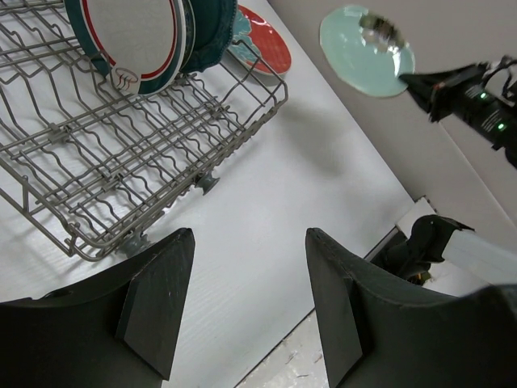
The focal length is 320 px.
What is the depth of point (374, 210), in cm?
68.8
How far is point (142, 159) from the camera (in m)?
0.426
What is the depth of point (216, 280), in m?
0.411
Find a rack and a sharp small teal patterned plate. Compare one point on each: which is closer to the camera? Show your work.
Rack: pixel (98, 158), depth ≈ 38.9 cm
Sharp small teal patterned plate: pixel (367, 52), depth ≈ 57.0 cm
Compare the depths: 38.9 < 57.0
Closer: rack
